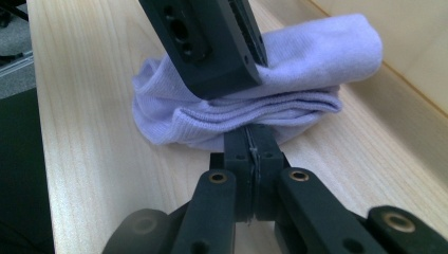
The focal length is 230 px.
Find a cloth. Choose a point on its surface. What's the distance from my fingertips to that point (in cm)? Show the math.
Where the fingertips would meet: pixel (241, 144), depth ≈ 11.2 cm
Cloth: pixel (323, 51), depth ≈ 7.3 cm
Ahead = object depth - fingertip depth = 7.3 - 11.2 = -3.9 cm
Right of the fingertips ≈ 2.3 cm
Down from the fingertips ≈ -3.3 cm
Straight-line distance = sqrt(ahead^2 + right^2 + down^2) = sqrt((-3.9)^2 + 2.3^2 + (-3.3)^2) = 5.6 cm
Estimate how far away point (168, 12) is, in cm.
6.5
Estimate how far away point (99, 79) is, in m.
0.14
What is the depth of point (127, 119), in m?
0.13
